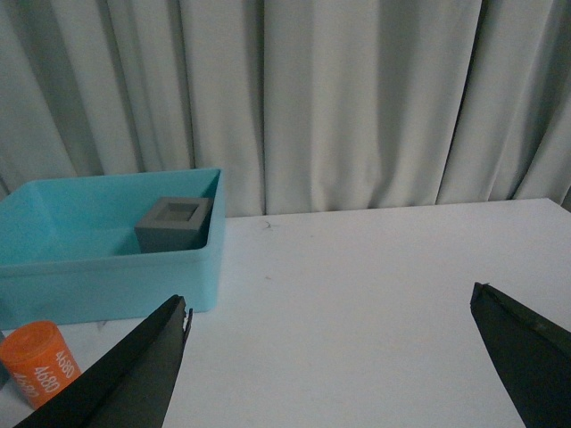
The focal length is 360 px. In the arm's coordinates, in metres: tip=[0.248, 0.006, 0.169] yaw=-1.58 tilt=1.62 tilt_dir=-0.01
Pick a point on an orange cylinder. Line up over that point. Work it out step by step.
Orange cylinder: at (38, 360)
Going straight down, the gripper lands: below the picture
Offset right in the picture ≈ -0.235 m
Offset up in the picture ≈ 0.139 m
Picture right, in the arm's axes = (cos(yaw), sin(yaw)) = (cos(-1.58), sin(-1.58)) = (-0.009, -1.000)
Picture up, in the arm's axes = (-sin(yaw), cos(yaw)) = (1.000, -0.009)
Move = offset right × picture right + offset up × picture up = -0.235 × (-0.009, -1.000) + 0.139 × (1.000, -0.009) = (0.141, 0.234) m
Goal = tip + move = (0.248, 0.006) + (0.141, 0.234) = (0.389, 0.240) m
Distance to move = √(0.141² + 0.234²) = 0.273 m
Already lined up (within 0.02 m)? 0.273 ≥ 0.02, so no
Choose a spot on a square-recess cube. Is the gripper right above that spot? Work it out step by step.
Square-recess cube: at (175, 225)
Going straight down, the gripper lands: below the picture
Offset right in the picture ≈ -0.164 m
Offset up in the picture ≈ 0.340 m
Picture right, in the arm's axes = (cos(yaw), sin(yaw)) = (cos(-1.58), sin(-1.58)) = (-0.009, -1.000)
Picture up, in the arm's axes = (-sin(yaw), cos(yaw)) = (1.000, -0.009)
Move = offset right × picture right + offset up × picture up = -0.164 × (-0.009, -1.000) + 0.340 × (1.000, -0.009) = (0.341, 0.161) m
Goal = tip + move = (0.248, 0.006) + (0.341, 0.161) = (0.589, 0.167) m
Distance to move = √(0.341² + 0.161²) = 0.377 m
Lined up (within 0.02 m)? 0.377 ≥ 0.02, so no
